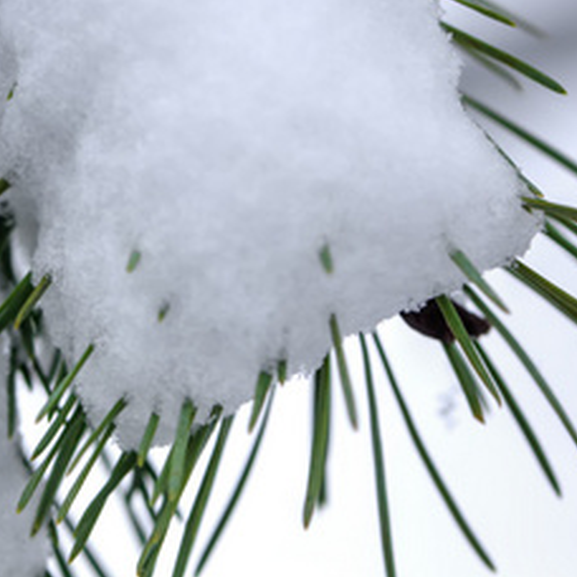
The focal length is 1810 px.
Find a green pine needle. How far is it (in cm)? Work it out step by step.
Location: (428, 461)
Endpoints: (373, 335), (492, 570)
Apparent size = sqrt((492 - 373)^2 + (570 - 335)^2) = 263 px
True size: about 3.6 cm
Distance = focal length * true size / apparent size = 1810 * 3.6 / 263 = 24.8 cm
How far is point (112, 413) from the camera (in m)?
0.211
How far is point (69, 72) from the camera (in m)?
0.209
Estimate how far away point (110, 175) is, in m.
0.205
